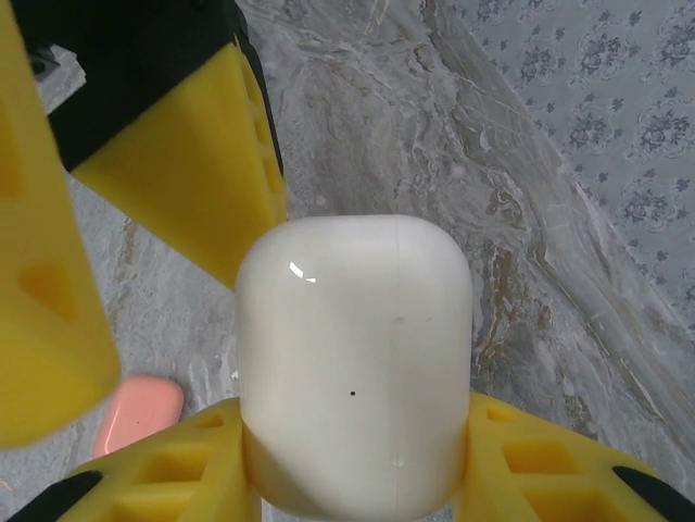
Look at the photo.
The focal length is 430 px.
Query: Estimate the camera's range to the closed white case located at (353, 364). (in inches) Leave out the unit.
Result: 2.8
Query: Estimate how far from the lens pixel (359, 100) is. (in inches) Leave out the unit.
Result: 18.9
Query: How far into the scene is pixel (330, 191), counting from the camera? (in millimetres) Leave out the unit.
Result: 414
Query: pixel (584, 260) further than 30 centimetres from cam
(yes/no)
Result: Yes.
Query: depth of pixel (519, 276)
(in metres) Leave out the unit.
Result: 0.439
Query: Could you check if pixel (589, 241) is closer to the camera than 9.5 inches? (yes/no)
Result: No.
